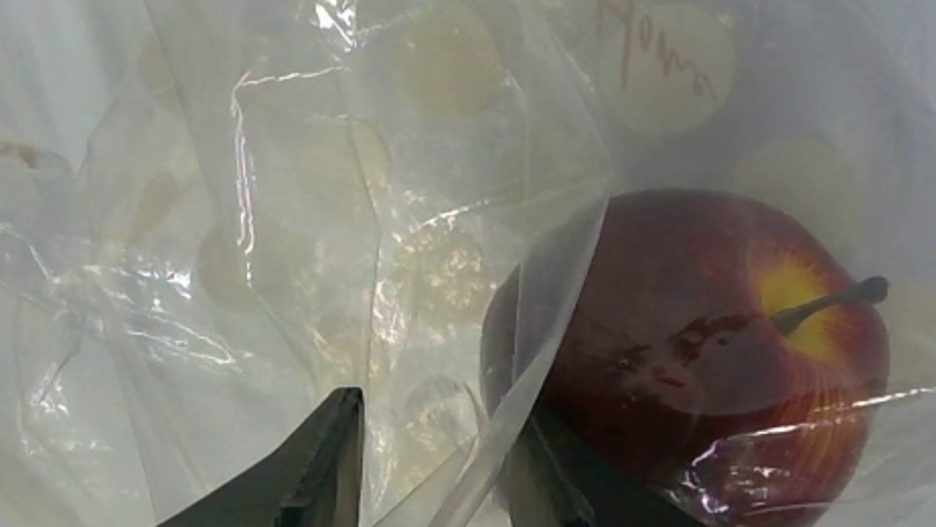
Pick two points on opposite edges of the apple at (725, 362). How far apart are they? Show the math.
True size: about 6.2 cm
Edge pixels: (576, 308), (869, 415)
Apparent size = sqrt((869 - 576)^2 + (415 - 308)^2) = 312 px
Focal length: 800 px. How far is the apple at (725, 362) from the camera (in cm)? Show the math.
Distance from the camera = focal length * true size / apparent size = 800 * 6.2 / 312 = 15.9 cm
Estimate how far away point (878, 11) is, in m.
0.173
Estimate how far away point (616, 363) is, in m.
0.163
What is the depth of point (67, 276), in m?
0.281
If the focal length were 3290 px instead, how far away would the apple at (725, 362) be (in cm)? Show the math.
Distance from the camera = focal length * true size / apparent size = 3290 * 6.2 / 312 = 65.4 cm
